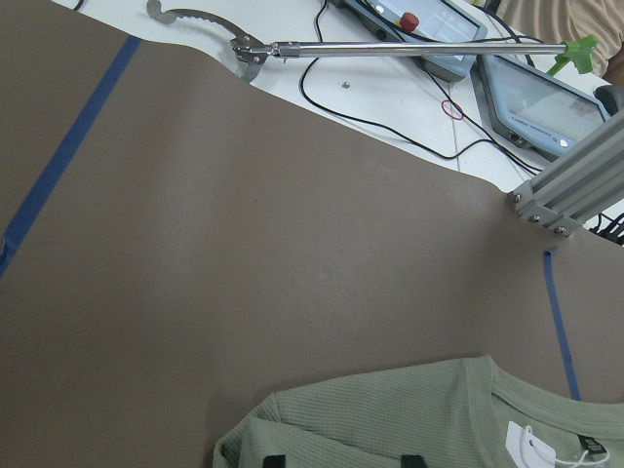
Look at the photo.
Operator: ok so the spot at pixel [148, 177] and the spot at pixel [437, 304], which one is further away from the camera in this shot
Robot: the spot at pixel [437, 304]
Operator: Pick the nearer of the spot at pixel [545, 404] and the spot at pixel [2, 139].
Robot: the spot at pixel [2, 139]
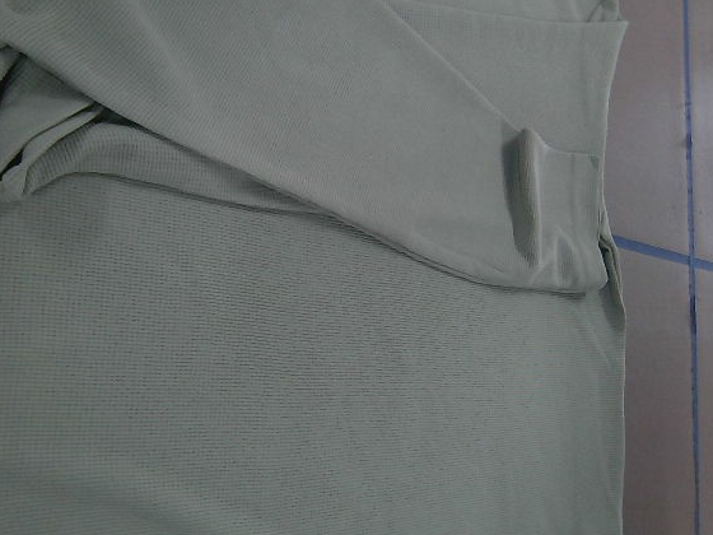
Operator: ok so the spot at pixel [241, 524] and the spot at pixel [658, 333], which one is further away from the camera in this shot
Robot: the spot at pixel [658, 333]
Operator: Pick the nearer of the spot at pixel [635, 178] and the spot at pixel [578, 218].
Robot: the spot at pixel [578, 218]
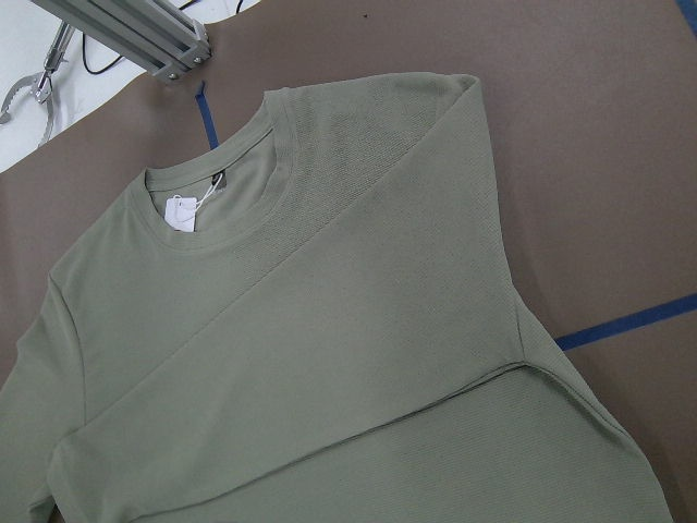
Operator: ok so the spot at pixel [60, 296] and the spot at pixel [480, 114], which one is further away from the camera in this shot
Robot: the spot at pixel [60, 296]
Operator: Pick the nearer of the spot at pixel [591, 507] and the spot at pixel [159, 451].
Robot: the spot at pixel [591, 507]
